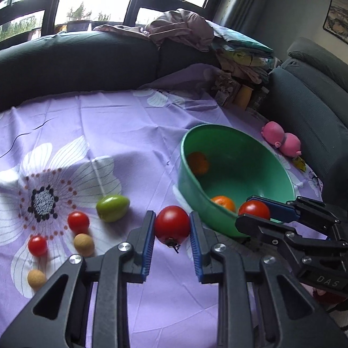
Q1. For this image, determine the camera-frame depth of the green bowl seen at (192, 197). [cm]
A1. Roughly 19.7 centimetres.

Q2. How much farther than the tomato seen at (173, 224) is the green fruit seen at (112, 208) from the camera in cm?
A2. Roughly 8.0 centimetres.

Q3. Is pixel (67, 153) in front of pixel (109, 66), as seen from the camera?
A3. Yes.

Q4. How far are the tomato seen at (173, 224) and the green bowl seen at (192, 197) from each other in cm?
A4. Roughly 9.6 centimetres.

